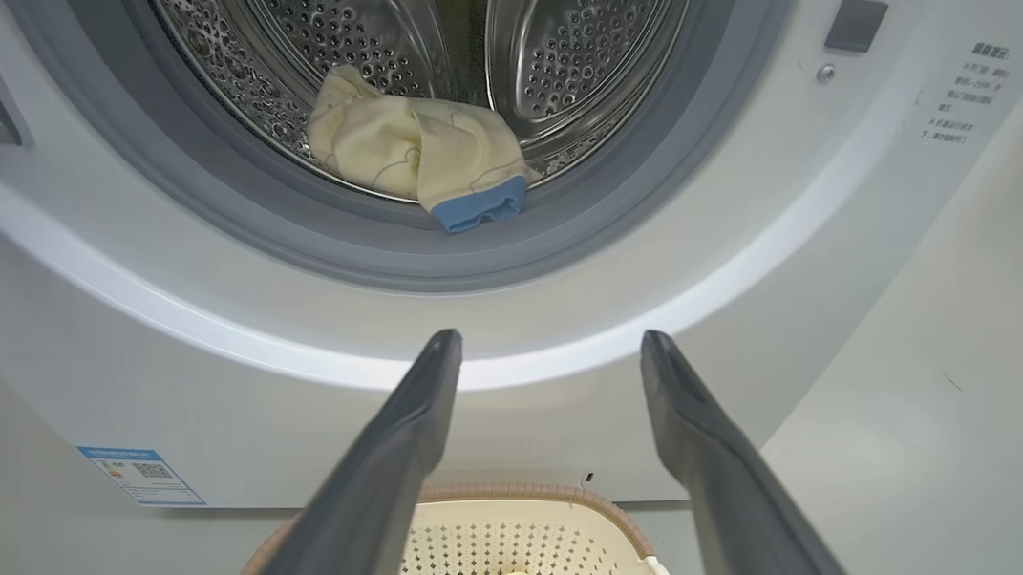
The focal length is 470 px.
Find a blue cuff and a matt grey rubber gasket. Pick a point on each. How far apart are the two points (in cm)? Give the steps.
Blue cuff: at (494, 203), depth ≈ 31.5 cm
Matt grey rubber gasket: at (366, 240), depth ≈ 27.3 cm
Offset across the image ≈ 7.5 cm
Depth offset = 31.5 - 27.3 = 4.2 cm
Total distance = sqrt(offset across the image^2 + depth offset^2) = sqrt(7.5^2 + 4.2^2) = 8.6 cm
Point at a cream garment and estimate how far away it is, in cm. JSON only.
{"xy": [430, 151], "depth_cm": 32.9}
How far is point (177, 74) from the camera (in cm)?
24.9
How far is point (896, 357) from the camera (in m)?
0.704
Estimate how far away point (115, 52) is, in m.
0.200
